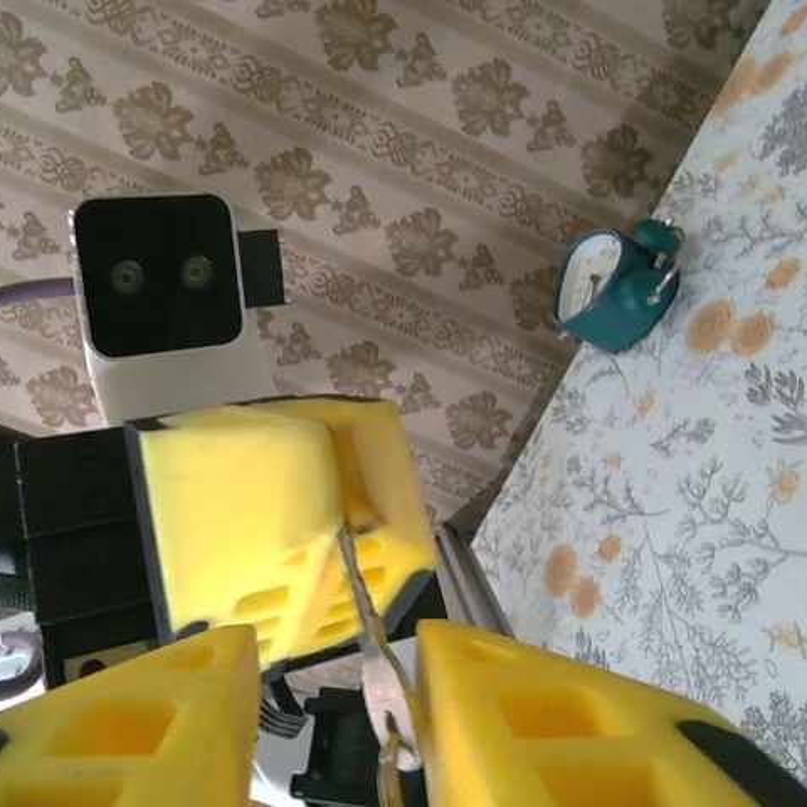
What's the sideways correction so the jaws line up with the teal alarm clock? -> right: 20.9 centimeters
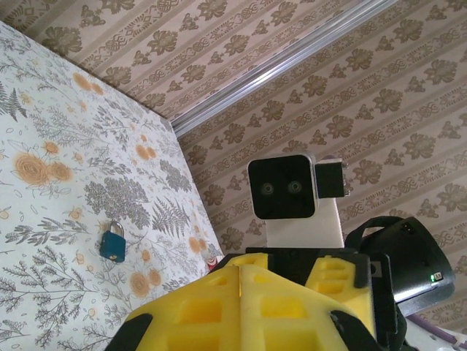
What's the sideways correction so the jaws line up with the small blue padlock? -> left: 18.0 centimeters
